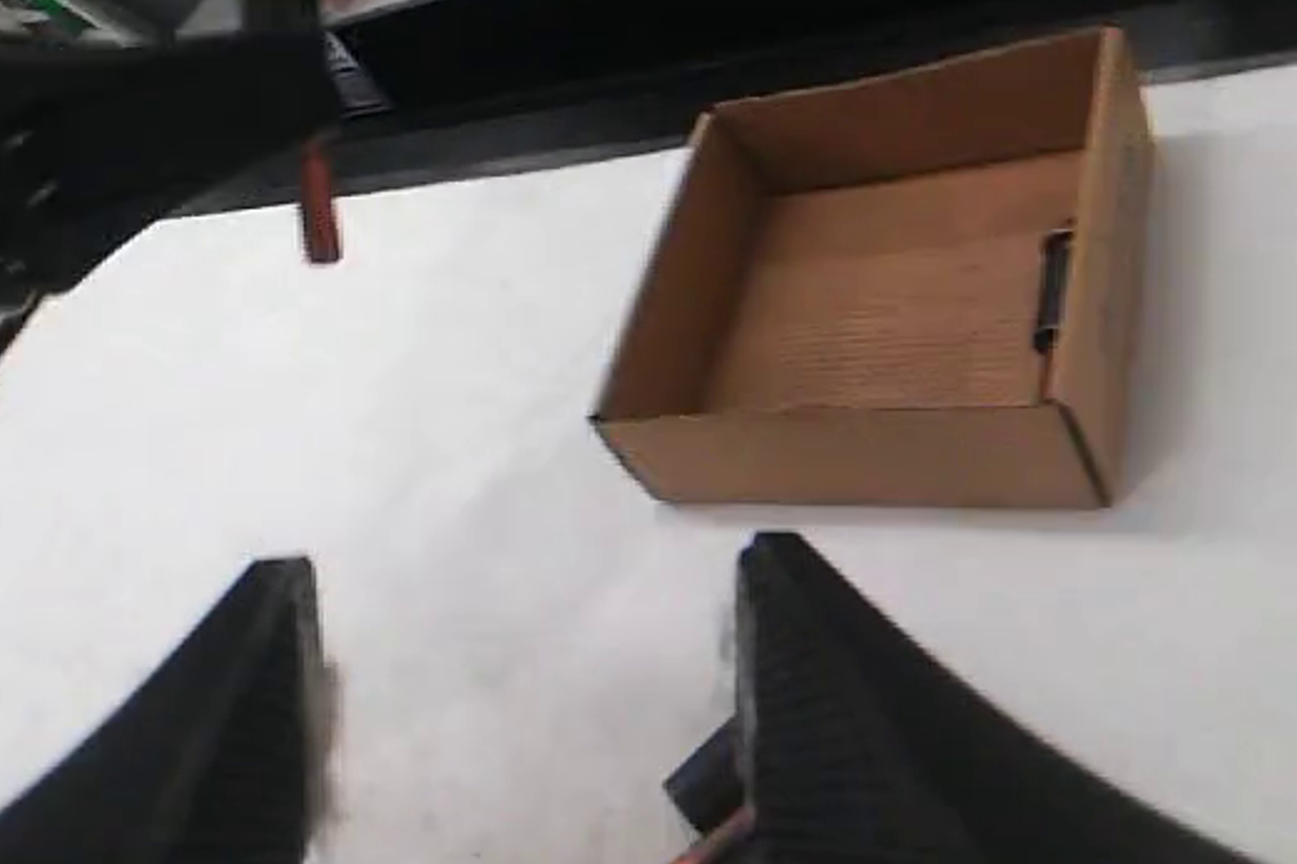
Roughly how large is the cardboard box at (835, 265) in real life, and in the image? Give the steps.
True size ≈ 15.6 cm
Endpoints: (650, 262), (1141, 270)
Apparent size = √((1141 − 650)² + (270 − 262)²) = 491 px
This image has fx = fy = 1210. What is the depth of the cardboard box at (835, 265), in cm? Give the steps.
Depth = focal length × true size ÷ apparent size = 1210 × 15.6 ÷ 491 = 38.4 cm
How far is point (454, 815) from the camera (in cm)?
37.9
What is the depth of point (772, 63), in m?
0.570
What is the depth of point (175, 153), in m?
0.293
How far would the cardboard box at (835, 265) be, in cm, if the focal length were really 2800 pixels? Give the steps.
Depth = focal length × true size ÷ apparent size = 2800 × 15.6 ÷ 491 = 89.0 cm
